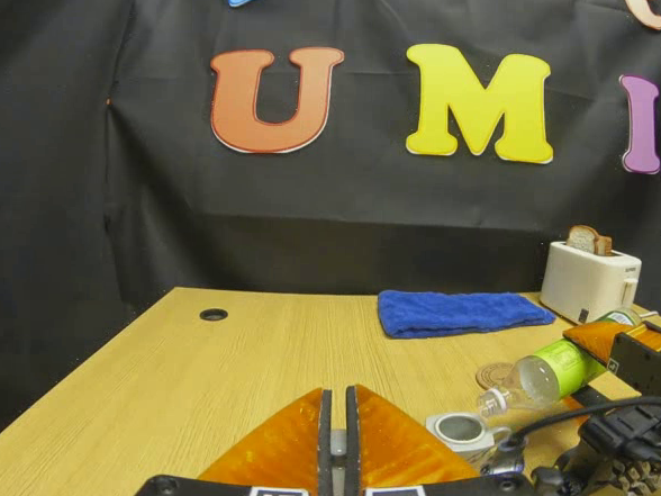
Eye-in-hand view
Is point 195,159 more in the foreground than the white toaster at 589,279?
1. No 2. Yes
1. No
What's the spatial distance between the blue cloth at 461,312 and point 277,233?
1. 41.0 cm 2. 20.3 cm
1. 41.0 cm
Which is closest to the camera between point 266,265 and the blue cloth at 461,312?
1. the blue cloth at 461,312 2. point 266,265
1. the blue cloth at 461,312
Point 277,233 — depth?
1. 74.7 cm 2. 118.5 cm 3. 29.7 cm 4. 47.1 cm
1. 74.7 cm
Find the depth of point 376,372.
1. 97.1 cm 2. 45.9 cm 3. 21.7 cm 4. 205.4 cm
2. 45.9 cm
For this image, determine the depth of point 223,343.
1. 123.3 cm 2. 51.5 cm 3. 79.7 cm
2. 51.5 cm
